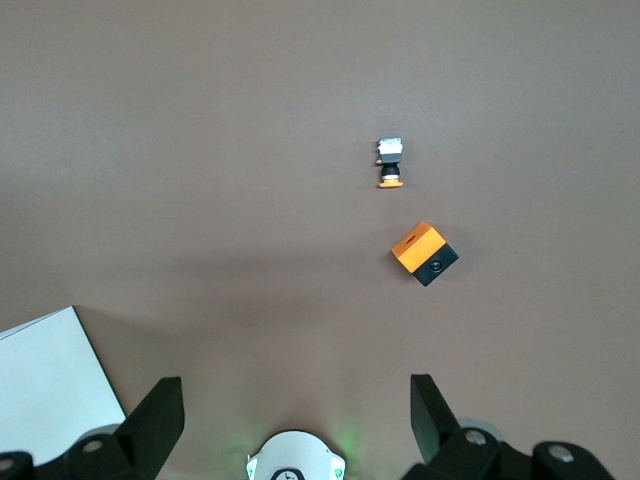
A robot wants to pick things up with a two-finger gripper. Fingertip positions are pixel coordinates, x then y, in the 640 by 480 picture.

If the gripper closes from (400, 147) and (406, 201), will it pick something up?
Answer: No

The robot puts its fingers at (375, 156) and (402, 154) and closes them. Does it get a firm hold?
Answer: Yes

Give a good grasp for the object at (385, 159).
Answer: [[374, 163], [405, 161]]

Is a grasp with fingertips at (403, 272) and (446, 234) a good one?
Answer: Yes

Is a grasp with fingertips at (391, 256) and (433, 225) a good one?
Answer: Yes

